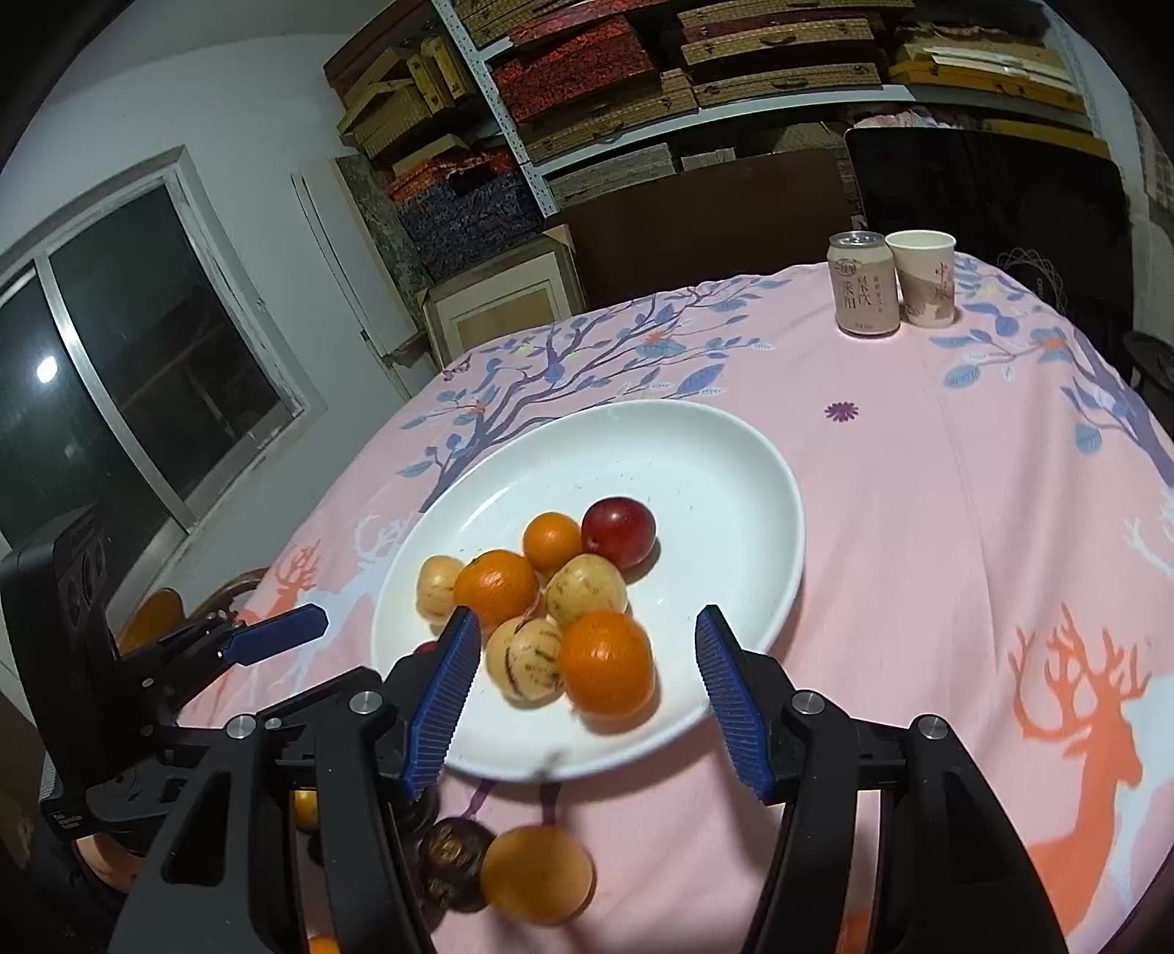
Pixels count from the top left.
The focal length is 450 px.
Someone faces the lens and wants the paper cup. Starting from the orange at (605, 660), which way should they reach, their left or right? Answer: left
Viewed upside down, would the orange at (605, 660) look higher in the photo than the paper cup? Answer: yes
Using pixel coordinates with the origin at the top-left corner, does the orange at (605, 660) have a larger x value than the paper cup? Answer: no
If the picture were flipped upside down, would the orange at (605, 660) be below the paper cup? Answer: no
